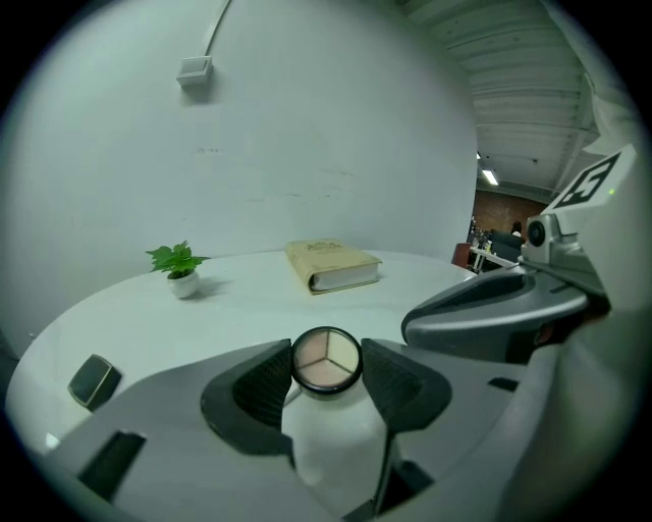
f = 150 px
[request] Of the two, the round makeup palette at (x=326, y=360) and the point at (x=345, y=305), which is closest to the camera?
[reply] The round makeup palette at (x=326, y=360).
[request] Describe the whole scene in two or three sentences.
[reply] A gripper holds a round compact with three pale sections above a white table. On the table are a thick book, a small potted plant and a dark box-like object, with a plain wall behind them. Another robotic device is on the right, and part of a larger room shows beyond it.
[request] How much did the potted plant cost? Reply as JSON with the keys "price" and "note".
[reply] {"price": null, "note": "The photo doesn't show what the plant cost, so I can't tell."}
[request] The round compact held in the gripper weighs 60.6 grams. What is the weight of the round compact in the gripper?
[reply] 60.6 grams
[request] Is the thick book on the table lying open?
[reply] No, it's closed.
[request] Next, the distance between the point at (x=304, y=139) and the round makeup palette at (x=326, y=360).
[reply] 570 millimetres.
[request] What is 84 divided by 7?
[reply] 84 divided by 7 is 12.
